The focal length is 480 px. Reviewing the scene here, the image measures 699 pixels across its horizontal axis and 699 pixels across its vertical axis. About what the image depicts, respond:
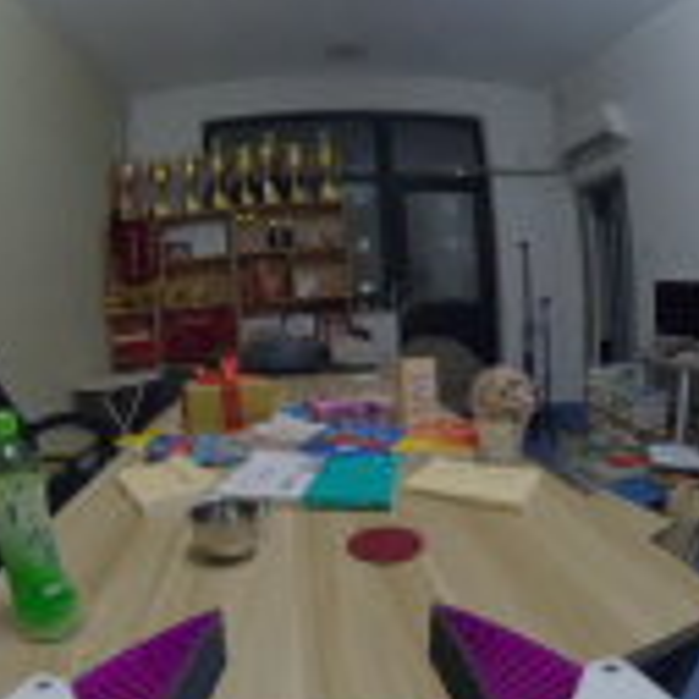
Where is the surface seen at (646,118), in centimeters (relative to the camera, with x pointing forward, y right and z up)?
(237.3, 191.7, 159.9)

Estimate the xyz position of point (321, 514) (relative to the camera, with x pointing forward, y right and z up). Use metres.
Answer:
(0.571, -0.034, -0.203)

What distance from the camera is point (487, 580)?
1.331 feet

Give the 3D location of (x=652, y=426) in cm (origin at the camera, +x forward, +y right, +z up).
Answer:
(210.7, 157.2, -33.1)

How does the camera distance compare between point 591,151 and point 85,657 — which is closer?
point 85,657

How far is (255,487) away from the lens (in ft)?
2.086

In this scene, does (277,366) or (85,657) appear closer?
(85,657)

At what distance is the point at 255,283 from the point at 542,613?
3.134m

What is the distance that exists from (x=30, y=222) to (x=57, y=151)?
0.542 m

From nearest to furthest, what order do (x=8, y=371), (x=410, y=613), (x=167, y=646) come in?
(x=167, y=646), (x=410, y=613), (x=8, y=371)

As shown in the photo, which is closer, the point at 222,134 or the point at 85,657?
the point at 85,657

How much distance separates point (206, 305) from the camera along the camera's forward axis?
318.3cm

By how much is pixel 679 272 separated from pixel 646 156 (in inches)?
31.57

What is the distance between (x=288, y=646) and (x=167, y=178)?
342.0cm

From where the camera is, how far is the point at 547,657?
96 mm

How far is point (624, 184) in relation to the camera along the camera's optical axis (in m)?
2.839

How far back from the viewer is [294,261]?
132.29 inches

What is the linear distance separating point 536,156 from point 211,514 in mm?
4073

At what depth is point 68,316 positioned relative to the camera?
2375 mm

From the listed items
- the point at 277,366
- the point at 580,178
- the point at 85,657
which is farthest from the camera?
the point at 580,178

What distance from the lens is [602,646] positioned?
0.285 metres

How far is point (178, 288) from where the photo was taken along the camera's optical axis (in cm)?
317.9

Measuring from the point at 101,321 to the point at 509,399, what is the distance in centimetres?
277.7
